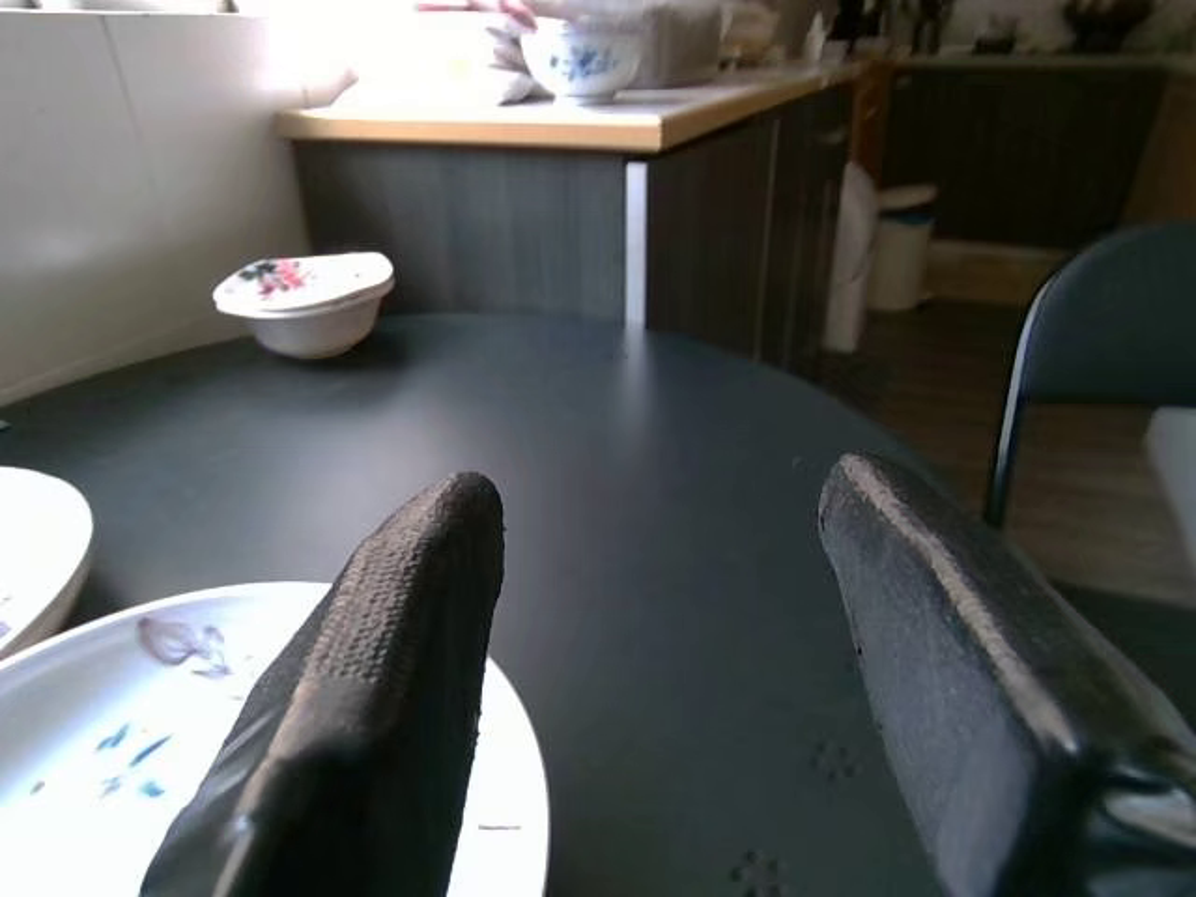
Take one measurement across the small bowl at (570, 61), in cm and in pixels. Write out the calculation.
True span ~ 10.9 cm
Endpoints: (526, 61), (640, 61)
Span in the image = 640 - 526 = 114 px
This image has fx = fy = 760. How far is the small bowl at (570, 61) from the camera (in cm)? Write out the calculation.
Distance = focal length * true span / span in the image = 760 * 10.9 / 114 = 72.7 cm
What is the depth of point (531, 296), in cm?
72.9
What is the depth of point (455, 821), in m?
0.07
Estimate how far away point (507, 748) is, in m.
0.23
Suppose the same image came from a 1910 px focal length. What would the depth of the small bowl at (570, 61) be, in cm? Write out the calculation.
Distance = focal length * true span / span in the image = 1910 * 10.9 / 114 = 182.6 cm
